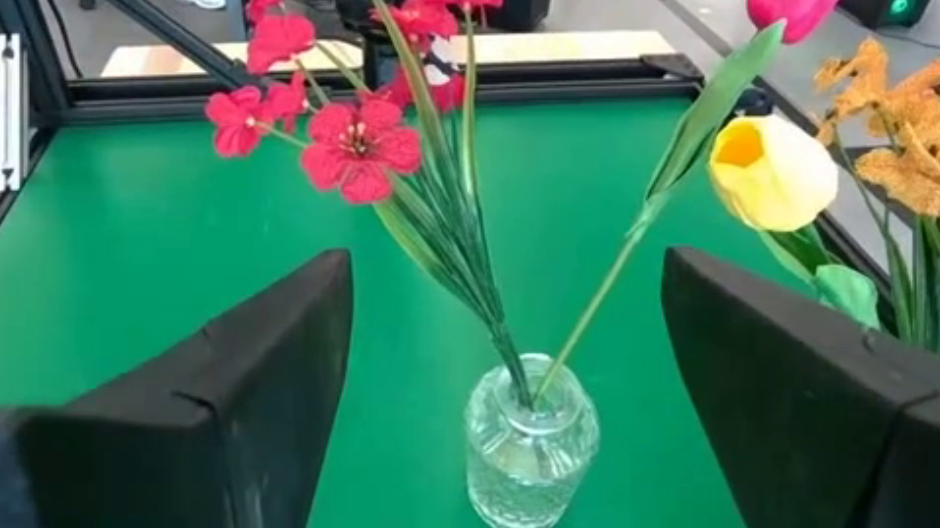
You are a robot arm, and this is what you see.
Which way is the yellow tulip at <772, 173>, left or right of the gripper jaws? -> Right.
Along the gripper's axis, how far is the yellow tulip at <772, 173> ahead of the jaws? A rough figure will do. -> Around 8cm.
